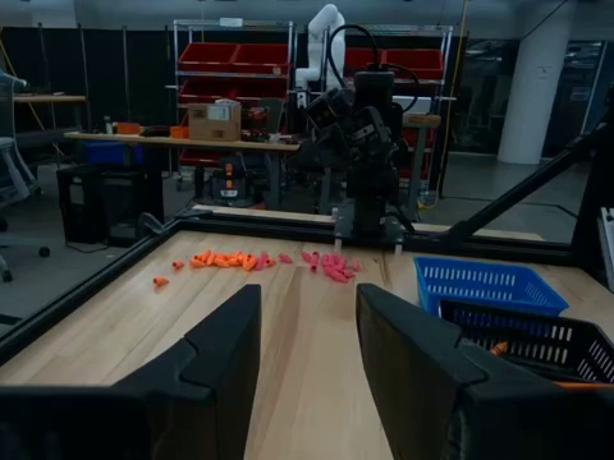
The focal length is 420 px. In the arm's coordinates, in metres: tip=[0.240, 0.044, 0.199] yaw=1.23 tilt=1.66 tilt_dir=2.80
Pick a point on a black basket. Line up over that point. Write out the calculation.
Black basket: at (562, 346)
Where the gripper would land: below the image
Error right in the image: about 0.292 m
Error up in the image: about 0.285 m
Image right, in the arm's axes = (cos(yaw), sin(yaw)) = (cos(1.23), sin(1.23)) = (0.334, 0.942)
Image up, in the arm's axes = (-sin(yaw), cos(yaw)) = (-0.942, 0.334)
Move = error right * image right + error up * image up = 0.292 * (0.334, 0.942) + 0.285 * (-0.942, 0.334) = (-0.171, 0.370) m
Target = tip + move = (0.240, 0.044) + (-0.171, 0.370) = (0.069, 0.414) m
Distance to move = sqrt((-0.171)^2 + 0.370^2) = 0.408 m
Lined up already (within 0.02 m)? 0.408 >= 0.02, so no
